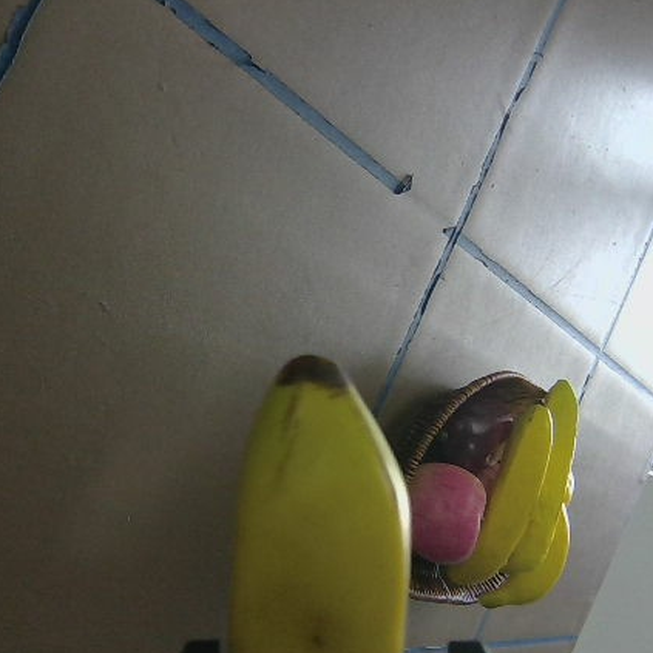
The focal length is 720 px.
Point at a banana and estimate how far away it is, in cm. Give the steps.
Pixel: (323, 530)
Edge pixels: (238, 506), (408, 516)
Size in the image = √((408 - 238)² + (516 - 506)²) = 170 px
True size ≈ 3.6 cm
Depth = focal length × true size / size in the image = 720 × 3.6 / 170 = 15.2 cm
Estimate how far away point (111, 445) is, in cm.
43.1
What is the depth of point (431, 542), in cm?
59.5
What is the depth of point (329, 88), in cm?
47.2
